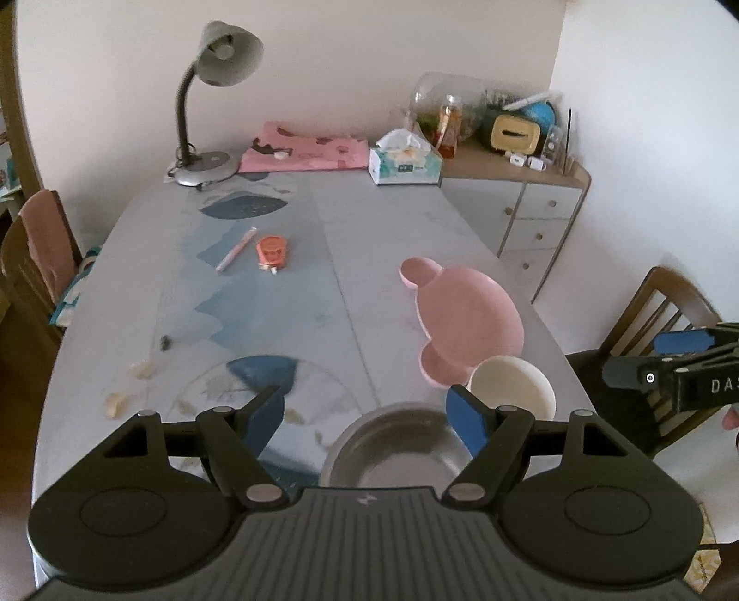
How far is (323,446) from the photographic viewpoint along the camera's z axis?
0.370m

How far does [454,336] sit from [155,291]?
48.7 cm

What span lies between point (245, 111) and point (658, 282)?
4.336ft

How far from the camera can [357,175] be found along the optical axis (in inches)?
32.93

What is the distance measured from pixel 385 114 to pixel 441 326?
85.8cm

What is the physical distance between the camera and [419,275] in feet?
1.800

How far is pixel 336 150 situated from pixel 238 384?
74.3 centimetres

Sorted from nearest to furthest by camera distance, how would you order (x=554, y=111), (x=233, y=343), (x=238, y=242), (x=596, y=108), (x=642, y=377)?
(x=642, y=377)
(x=233, y=343)
(x=238, y=242)
(x=596, y=108)
(x=554, y=111)

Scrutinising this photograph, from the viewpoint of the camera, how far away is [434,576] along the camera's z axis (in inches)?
1.53

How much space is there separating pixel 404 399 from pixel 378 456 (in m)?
0.090

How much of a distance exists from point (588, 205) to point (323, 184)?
3.098 feet

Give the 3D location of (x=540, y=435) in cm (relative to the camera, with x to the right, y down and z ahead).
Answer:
(5.0, 3.6, 8.6)

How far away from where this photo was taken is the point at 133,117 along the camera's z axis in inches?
30.04

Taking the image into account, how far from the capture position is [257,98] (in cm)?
87.0

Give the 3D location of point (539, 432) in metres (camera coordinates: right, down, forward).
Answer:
(0.050, 0.036, 0.086)

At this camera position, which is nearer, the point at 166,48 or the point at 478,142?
the point at 166,48

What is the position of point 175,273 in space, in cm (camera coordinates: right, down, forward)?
(-33.5, -6.2, 54.1)

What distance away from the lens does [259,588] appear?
3.5cm

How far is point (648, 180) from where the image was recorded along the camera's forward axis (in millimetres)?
751

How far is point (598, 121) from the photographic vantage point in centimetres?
86.8

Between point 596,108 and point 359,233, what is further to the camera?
point 596,108

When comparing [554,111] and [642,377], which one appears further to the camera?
[554,111]

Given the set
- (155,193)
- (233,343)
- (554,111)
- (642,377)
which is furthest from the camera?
(554,111)
